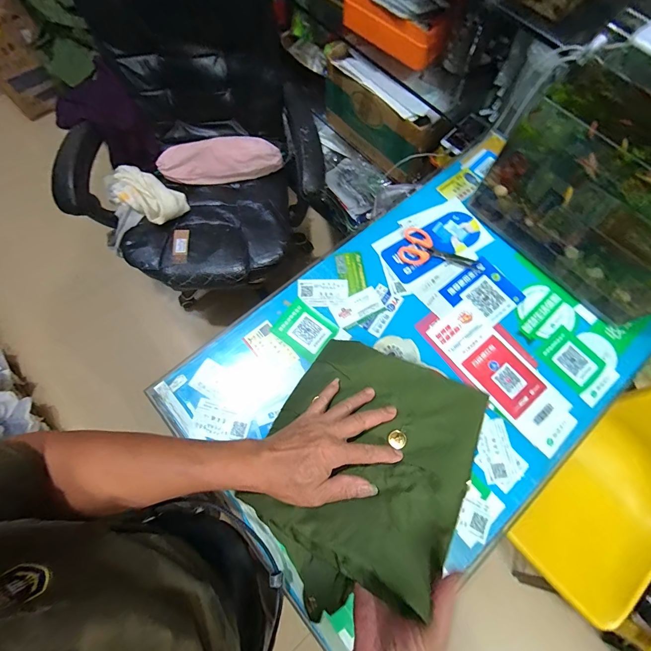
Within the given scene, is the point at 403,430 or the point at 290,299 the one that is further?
the point at 290,299

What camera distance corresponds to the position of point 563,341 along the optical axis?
577 mm

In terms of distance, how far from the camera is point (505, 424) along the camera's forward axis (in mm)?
528

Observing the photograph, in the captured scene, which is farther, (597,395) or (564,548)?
(564,548)

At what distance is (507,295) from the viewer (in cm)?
60.3

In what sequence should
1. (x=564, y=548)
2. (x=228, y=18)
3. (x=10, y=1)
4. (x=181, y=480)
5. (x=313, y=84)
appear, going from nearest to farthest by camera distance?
1. (x=181, y=480)
2. (x=564, y=548)
3. (x=228, y=18)
4. (x=313, y=84)
5. (x=10, y=1)

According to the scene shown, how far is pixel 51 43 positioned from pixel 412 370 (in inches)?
66.91

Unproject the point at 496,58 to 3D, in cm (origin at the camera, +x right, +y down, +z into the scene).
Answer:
(44.4, -69.4, 85.7)

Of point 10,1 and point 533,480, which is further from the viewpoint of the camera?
point 10,1

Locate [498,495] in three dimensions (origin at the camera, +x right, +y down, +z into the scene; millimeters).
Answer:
(258, 254, 493)

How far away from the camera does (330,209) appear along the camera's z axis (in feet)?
5.099

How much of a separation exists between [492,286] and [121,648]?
0.656 m

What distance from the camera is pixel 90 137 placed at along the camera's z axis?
977 millimetres

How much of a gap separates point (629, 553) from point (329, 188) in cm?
149.2

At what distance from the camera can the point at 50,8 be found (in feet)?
3.439

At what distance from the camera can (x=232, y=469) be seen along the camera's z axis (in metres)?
0.346

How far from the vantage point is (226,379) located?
0.544 m

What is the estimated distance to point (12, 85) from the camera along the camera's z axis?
1767mm

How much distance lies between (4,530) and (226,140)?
1.161 m

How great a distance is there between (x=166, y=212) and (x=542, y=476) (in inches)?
46.92

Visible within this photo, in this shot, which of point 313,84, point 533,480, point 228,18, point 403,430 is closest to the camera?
point 403,430

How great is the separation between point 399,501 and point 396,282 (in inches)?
14.72

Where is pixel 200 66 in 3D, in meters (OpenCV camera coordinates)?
(-0.370, -0.768, 0.977)
